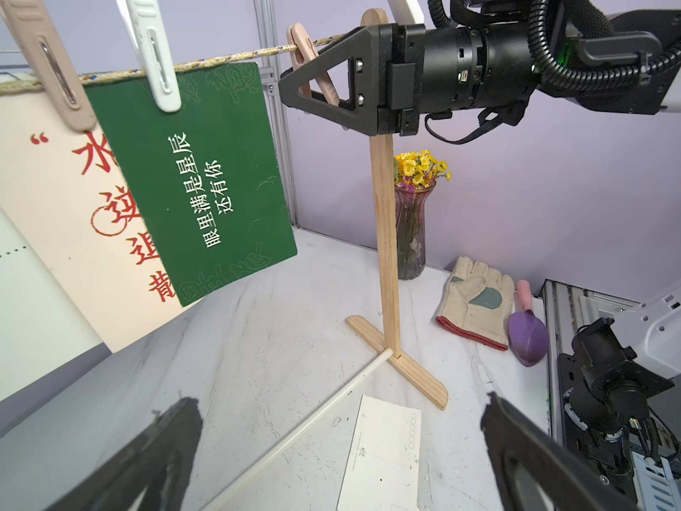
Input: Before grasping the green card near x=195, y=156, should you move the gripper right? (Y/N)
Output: N
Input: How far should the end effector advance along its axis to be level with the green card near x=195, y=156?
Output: About 14.6 cm
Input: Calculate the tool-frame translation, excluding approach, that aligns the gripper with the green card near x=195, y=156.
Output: Left by 10.6 cm, up by 5.2 cm
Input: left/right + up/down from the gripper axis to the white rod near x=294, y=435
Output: Left by 7.4 cm, down by 31.8 cm
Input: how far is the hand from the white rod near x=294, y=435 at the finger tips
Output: About 37.9 cm
